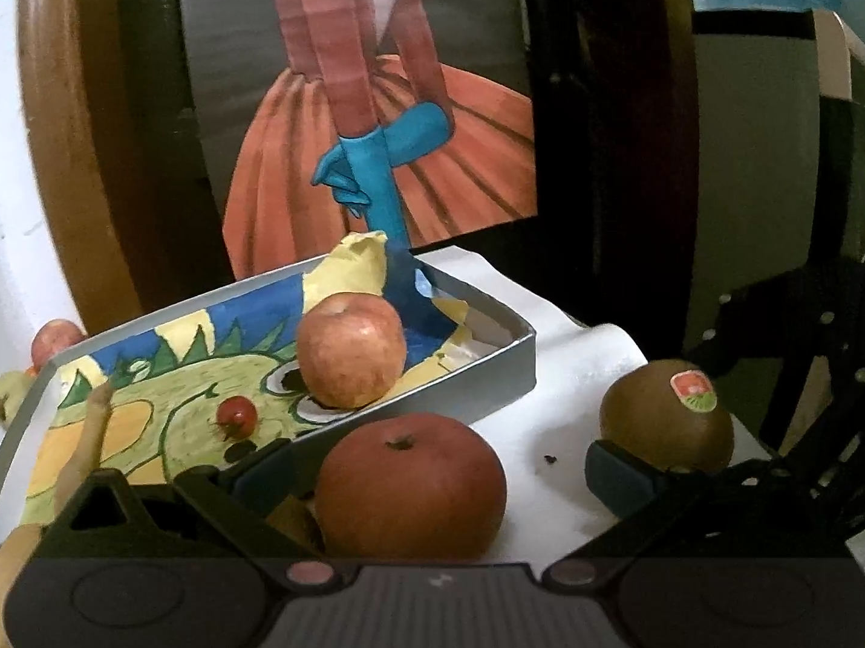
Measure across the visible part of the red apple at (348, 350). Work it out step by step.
Physical size ≈ 6.0 cm
Edges: (297, 350), (406, 350)
Size in the image = 406 - 297 = 109 px
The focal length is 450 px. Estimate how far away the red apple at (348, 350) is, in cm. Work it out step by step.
Distance from the camera = focal length * physical size / size in the image = 450 * 6.0 / 109 = 24.8 cm
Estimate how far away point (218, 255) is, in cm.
64.2
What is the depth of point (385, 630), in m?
0.047
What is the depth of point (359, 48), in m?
0.606
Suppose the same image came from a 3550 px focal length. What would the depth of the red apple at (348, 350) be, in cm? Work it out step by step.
Distance from the camera = focal length * physical size / size in the image = 3550 * 6.0 / 109 = 195.4 cm
